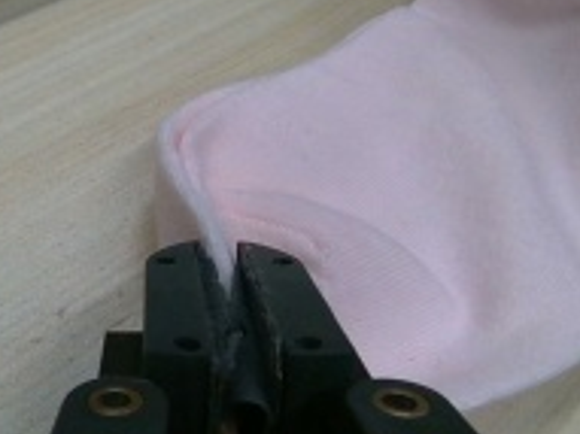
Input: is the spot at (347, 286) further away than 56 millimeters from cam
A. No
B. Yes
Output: B.
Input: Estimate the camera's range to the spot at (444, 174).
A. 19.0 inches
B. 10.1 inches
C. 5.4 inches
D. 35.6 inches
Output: C.
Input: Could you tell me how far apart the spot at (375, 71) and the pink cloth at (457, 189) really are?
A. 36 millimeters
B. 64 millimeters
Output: A.
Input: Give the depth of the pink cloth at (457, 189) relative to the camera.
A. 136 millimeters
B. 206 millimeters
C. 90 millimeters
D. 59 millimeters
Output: A.
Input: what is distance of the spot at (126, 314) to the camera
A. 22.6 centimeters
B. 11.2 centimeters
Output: B.
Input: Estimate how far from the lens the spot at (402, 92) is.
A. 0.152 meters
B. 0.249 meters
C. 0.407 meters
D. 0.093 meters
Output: A.
